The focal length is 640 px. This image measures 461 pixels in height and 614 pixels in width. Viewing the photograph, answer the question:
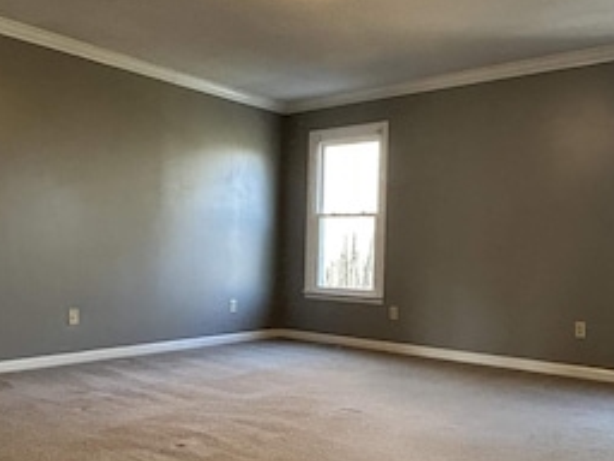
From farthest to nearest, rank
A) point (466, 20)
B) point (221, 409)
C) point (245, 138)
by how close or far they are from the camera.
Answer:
point (245, 138) > point (466, 20) > point (221, 409)

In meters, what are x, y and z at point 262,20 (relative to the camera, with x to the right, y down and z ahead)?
(-0.29, -1.43, 4.50)

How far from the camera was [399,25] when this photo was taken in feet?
14.8

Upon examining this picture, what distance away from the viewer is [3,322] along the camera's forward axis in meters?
4.73

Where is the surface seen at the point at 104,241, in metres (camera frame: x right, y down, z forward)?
(-1.65, 0.10, 5.36)

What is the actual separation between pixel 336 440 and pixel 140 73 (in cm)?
379

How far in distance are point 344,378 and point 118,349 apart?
199 cm

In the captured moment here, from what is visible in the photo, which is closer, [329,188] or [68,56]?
[68,56]

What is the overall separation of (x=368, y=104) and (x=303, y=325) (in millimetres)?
2348

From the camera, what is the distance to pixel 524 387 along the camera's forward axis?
4.42m

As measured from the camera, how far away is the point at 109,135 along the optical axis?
5419 mm

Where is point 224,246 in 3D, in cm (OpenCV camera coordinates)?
(-80, 17, 635)

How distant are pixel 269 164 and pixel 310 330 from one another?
179 centimetres

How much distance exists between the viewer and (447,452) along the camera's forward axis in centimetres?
295

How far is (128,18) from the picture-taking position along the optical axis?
4.56 metres

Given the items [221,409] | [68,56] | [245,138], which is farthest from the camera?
[245,138]

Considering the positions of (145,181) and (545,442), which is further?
(145,181)

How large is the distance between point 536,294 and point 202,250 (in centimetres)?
302

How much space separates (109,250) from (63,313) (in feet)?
2.05

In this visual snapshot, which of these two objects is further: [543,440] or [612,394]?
[612,394]

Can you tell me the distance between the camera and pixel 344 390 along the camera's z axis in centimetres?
429

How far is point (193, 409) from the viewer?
3702 mm

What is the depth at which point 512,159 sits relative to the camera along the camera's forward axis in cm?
532
